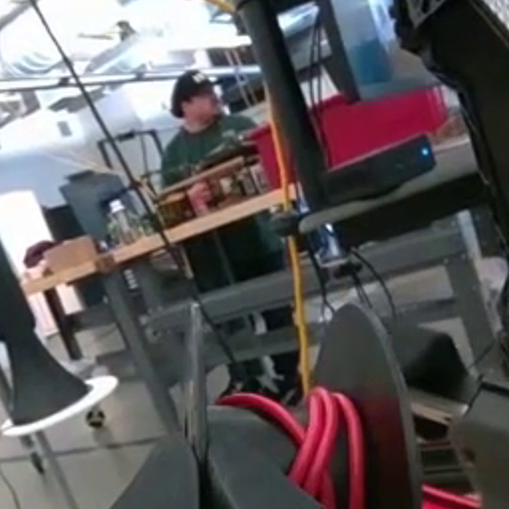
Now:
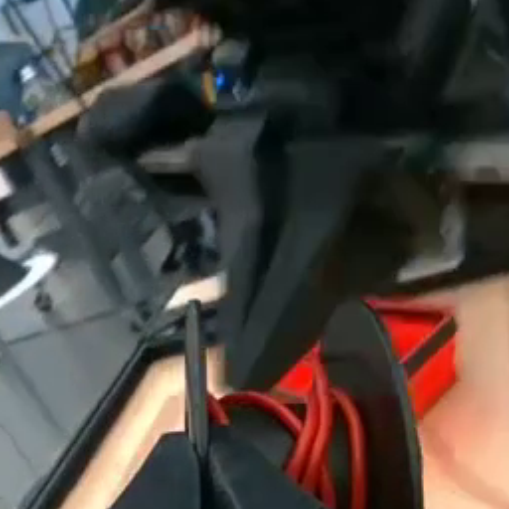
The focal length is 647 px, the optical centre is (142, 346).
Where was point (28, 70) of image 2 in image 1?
[117, 203]
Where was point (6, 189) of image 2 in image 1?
[78, 306]
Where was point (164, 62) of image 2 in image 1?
[244, 213]
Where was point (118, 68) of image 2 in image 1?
[202, 210]
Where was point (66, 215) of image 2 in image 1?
[132, 338]
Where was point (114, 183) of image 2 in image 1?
[182, 314]
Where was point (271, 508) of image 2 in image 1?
on the gripper
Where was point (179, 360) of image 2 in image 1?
out of view
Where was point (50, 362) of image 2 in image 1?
[94, 478]
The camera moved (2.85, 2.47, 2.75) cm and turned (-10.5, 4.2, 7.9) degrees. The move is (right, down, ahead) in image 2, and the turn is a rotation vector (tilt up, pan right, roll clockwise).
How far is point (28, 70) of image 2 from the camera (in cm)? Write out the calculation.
Same point in image 1: (117, 203)
Lens distortion: small
With the camera's turn undone = (117, 203) rotated by (10.5, -4.2, -7.9) degrees = (37, 79)
Disparity in x = 37 − 28 = 9 px, too small to triangulate
Depth by eye ≈ 253.6 cm
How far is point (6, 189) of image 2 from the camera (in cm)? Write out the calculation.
Same point in image 1: (78, 306)
Lens distortion: small
With the camera's turn undone = (78, 306) rotated by (10.5, -4.2, -7.9) degrees = (14, 197)
Disparity in x = 14 − 6 = 8 px, too small to triangulate
Depth by eye ≈ 341.1 cm
